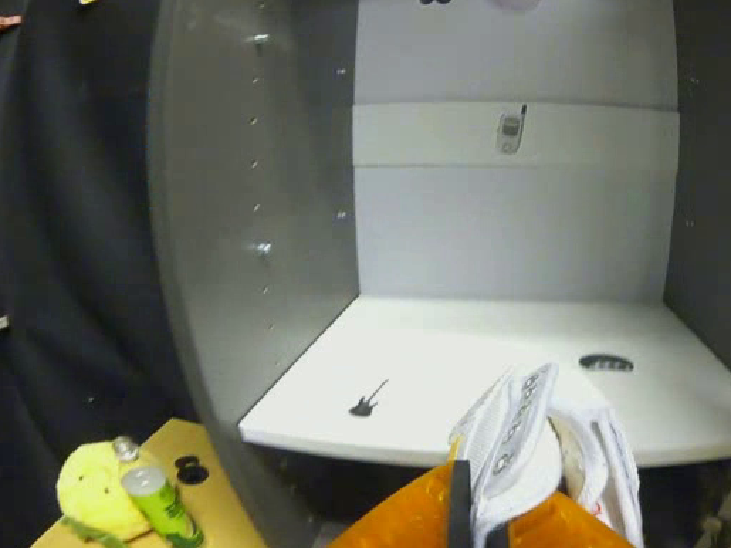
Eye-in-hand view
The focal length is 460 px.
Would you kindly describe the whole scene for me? A gripper with orange fingers holds a white item that looks like a shoe in front of an open grey cabinet with a white shelf and a pale back. Stickers, including a guitar and a mobile phone, decorate the cabinet. To the left, a yellow plush-like object and a green cylindrical container sit on a tan surface in front of dark fabric.
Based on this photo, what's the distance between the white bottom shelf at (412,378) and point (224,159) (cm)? 21.3 centimetres.
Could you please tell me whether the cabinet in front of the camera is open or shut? Open
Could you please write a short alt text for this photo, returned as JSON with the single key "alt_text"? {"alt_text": "A gripper with orange fingers holding a white shoe in front of a grey cabinet with a white shelf"}
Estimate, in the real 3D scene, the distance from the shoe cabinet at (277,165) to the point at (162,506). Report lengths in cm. 42.8 centimetres.
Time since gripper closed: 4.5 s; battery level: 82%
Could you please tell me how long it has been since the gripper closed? It has been 4.5 seconds since the gripper closed.
